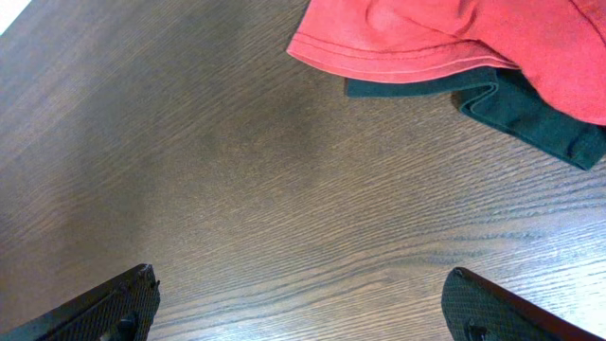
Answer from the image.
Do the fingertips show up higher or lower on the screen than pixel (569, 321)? higher
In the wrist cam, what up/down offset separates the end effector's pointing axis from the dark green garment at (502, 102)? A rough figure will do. 3 centimeters up
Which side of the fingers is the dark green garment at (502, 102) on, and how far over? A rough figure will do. 12 centimeters to the right
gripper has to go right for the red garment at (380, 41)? yes
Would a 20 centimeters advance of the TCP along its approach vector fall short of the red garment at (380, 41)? no
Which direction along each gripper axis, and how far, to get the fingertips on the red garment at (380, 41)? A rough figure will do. 5 centimeters to the right, 6 centimeters up, 16 centimeters forward
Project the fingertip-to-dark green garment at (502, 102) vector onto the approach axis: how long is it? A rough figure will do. 12 centimeters
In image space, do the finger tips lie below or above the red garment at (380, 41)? below
